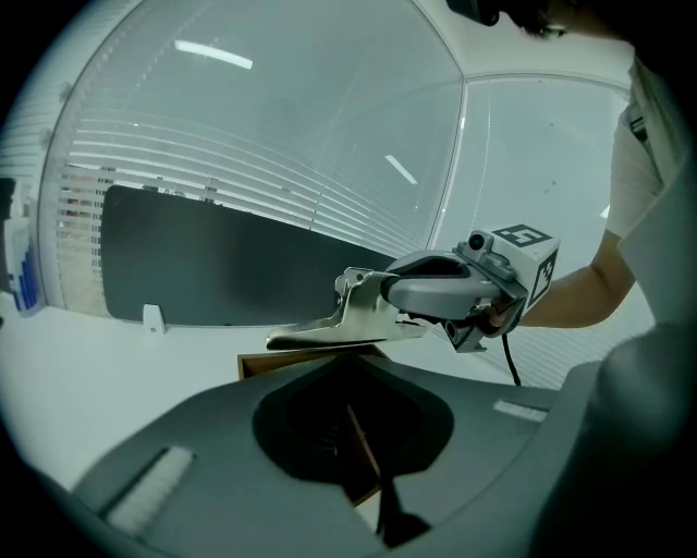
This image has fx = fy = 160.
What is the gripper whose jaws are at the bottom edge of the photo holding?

Nothing that can be clearly seen

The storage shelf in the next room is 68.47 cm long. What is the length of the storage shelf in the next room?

The storage shelf in the next room is 68.47 cm long.

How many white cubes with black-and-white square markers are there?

One

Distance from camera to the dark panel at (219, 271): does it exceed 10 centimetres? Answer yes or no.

Yes

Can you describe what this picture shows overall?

This is a wide fisheye view of a white table in a room with glass walls and white blinds. A person on the right is working a grey handheld device with a white marker cube on it, and a shiny metal piece is at its front end. A dark panel stands along the back of the table, and grey gripper parts fill the bottom of the view.

